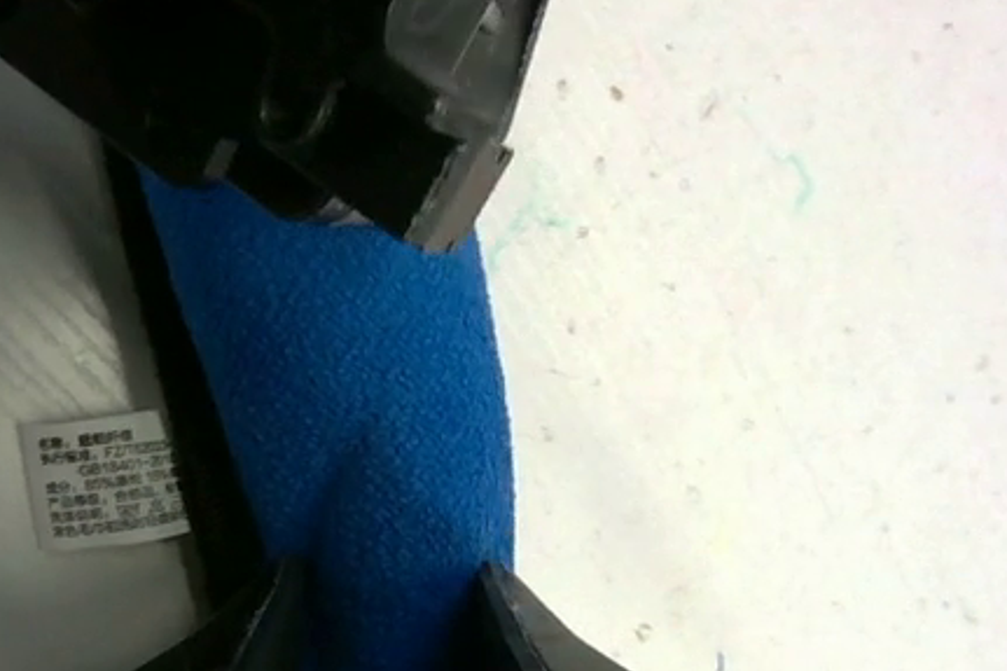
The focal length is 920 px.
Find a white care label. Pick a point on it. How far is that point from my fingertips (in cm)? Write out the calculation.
Where the fingertips would meet: at (384, 586), depth ≈ 14.9 cm
White care label: at (101, 473), depth ≈ 15.0 cm
Forward = object depth - fingertip depth = 15.0 - 14.9 = 0.1 cm
Right of the fingertips ≈ -4.6 cm
Down from the fingertips ≈ -1.8 cm
Distance = √(forward² + right² + down²) = √(0.1² + (-4.6)² + (-1.8)²) = 4.9 cm
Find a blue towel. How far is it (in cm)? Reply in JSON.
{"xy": [344, 342], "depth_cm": 12.9}
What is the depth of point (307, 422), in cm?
13.1
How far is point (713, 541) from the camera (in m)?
0.230
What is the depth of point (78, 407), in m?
0.147
